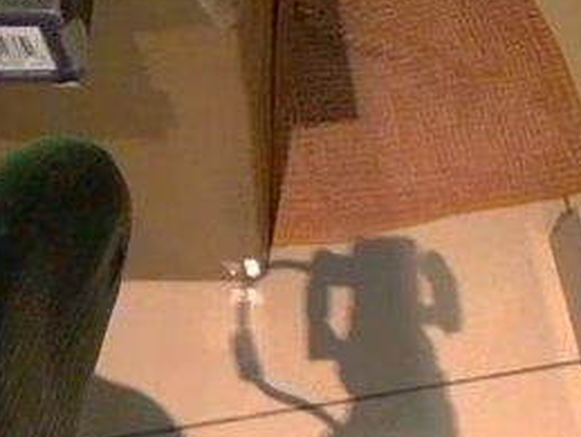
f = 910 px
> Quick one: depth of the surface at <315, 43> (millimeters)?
887
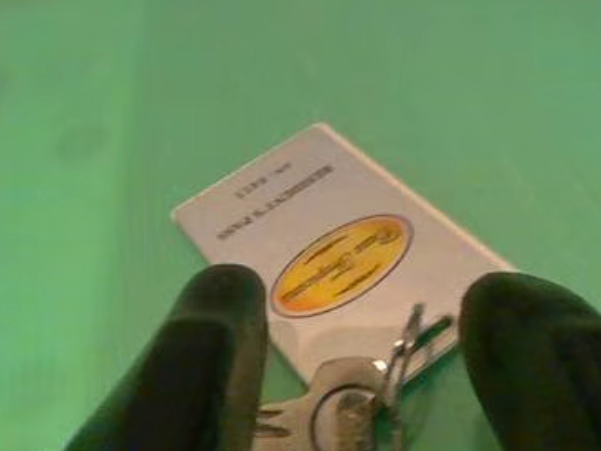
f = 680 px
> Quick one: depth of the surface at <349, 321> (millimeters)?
153
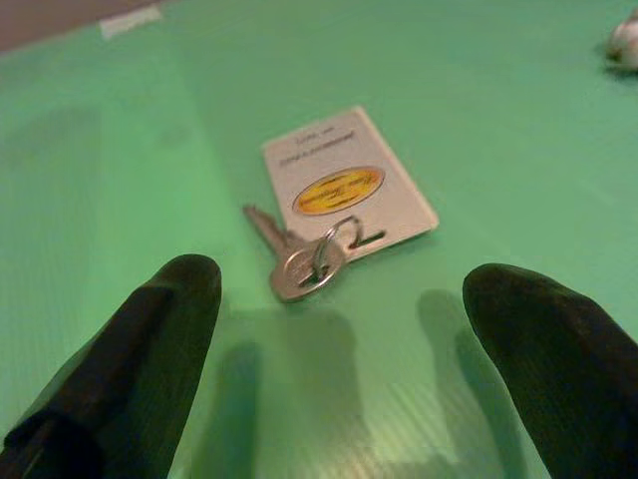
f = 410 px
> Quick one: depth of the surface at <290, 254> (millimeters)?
148
